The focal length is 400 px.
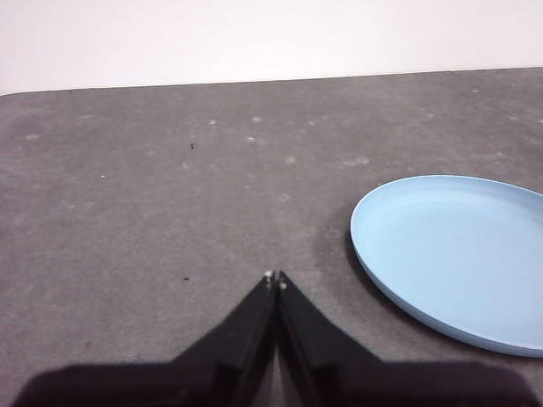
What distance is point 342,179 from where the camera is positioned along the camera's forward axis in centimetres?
43.3

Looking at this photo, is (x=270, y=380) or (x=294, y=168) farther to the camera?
(x=294, y=168)

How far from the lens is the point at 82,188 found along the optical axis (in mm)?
412

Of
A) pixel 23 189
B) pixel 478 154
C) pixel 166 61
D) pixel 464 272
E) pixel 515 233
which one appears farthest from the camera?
pixel 166 61

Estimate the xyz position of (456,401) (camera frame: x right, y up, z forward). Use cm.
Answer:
(2.4, -2.6, 5.1)

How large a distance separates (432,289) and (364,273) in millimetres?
49

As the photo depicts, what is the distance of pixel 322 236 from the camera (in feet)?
1.131

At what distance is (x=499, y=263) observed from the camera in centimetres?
30.9

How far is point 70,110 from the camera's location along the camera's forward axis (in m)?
0.611

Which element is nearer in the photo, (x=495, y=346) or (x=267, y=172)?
(x=495, y=346)

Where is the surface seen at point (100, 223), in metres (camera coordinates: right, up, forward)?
(-0.153, -0.018, 0.359)

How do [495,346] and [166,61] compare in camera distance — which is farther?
[166,61]

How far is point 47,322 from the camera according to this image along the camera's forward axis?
0.265 metres

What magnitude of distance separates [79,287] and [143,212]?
100 millimetres

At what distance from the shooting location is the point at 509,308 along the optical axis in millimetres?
271

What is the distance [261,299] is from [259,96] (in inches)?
23.71

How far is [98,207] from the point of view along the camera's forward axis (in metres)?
0.382

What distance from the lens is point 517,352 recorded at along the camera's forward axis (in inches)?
8.79

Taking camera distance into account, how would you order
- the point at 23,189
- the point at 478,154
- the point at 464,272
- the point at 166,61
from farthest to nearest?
the point at 166,61
the point at 478,154
the point at 23,189
the point at 464,272

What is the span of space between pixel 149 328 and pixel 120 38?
572mm

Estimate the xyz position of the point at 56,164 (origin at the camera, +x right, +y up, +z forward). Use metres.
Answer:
(-0.243, 0.044, 0.457)

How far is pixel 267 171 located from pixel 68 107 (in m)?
0.372

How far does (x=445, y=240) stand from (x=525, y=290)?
6.8 cm
